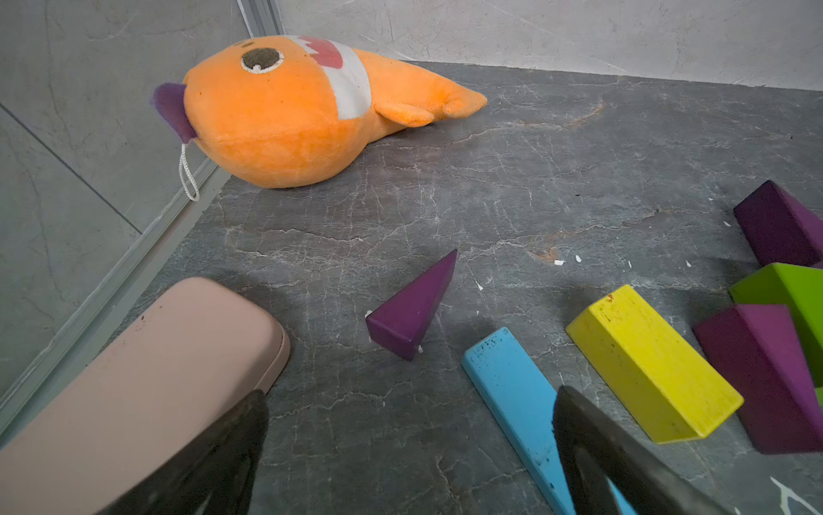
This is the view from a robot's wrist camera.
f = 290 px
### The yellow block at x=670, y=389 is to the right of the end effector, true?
Yes

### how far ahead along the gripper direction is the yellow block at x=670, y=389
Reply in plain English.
Around 2.2 cm forward.

